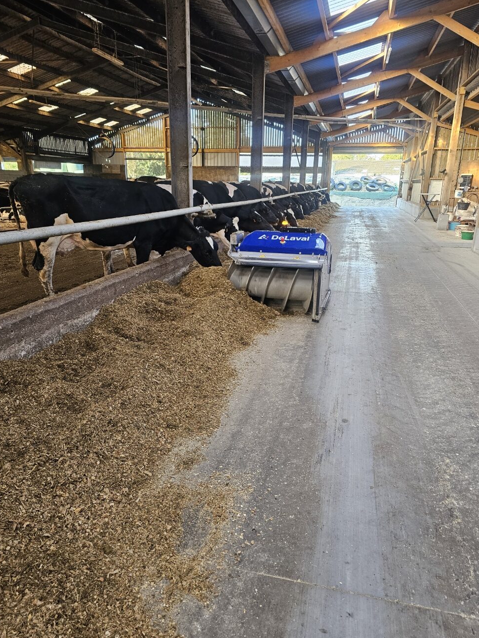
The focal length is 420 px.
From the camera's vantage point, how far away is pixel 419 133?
84.0 feet

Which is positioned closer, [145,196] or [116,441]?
[116,441]

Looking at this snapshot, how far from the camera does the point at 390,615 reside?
4.95 feet

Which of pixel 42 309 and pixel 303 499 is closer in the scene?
pixel 303 499

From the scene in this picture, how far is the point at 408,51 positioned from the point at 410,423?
51.5 ft

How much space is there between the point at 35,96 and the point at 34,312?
20.1 metres

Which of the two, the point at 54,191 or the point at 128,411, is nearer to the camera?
the point at 128,411

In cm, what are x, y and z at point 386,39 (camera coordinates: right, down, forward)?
(421, -801, 1224)

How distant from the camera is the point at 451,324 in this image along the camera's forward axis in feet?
15.4

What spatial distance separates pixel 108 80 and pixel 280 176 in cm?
1669

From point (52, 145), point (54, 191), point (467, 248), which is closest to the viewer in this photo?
point (54, 191)

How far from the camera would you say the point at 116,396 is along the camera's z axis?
2599 mm

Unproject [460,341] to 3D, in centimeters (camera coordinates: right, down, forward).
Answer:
(219, 22, 419)

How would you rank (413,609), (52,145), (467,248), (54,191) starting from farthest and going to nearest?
(52,145) → (467,248) → (54,191) → (413,609)

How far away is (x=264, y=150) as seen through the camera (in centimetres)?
2888

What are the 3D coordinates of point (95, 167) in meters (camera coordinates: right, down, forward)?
(-10.26, -10.84, 30.35)

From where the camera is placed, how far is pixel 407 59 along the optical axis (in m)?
15.2

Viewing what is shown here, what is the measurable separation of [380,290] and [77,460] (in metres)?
5.09

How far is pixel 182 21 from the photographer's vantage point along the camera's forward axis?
5.99 meters

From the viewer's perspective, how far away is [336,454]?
2402mm

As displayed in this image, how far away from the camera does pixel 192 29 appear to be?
967 centimetres

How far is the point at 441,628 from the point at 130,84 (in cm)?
2282

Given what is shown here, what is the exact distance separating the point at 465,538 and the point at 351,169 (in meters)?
60.2
